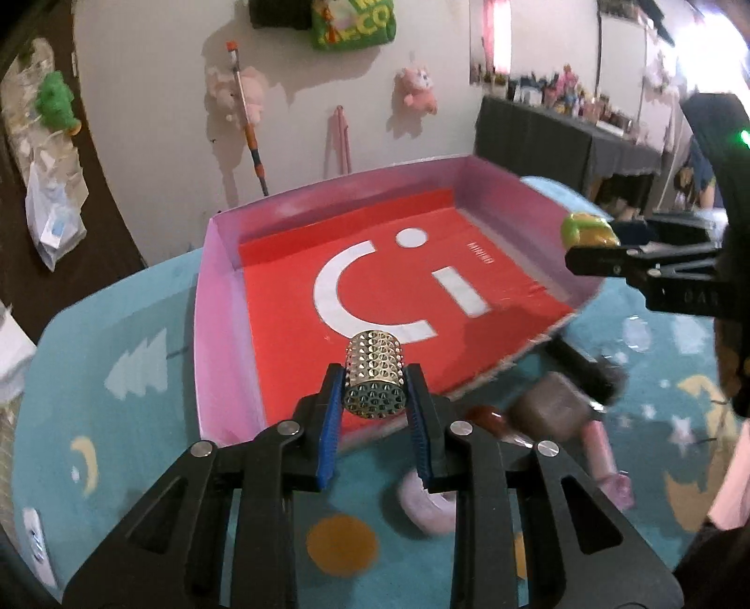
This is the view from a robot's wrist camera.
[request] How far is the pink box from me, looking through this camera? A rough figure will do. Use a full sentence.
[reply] The pink box has a depth from the camera of 205 mm.
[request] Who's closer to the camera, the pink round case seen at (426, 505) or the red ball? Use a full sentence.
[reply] Out of the pink round case seen at (426, 505) and the red ball, closest to the camera is the pink round case.
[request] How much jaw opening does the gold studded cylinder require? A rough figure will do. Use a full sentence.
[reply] The span of the gold studded cylinder from edge to edge is 22 mm.
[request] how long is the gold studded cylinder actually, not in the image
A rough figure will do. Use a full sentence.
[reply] The true length of the gold studded cylinder, not its pixel size, is 37 mm.
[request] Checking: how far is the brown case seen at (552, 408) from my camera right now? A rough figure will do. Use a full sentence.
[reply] The range from the camera to the brown case seen at (552, 408) is 147 mm.
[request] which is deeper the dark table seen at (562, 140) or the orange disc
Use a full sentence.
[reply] Given the dark table and the orange disc, the farther one from the lens is the dark table.
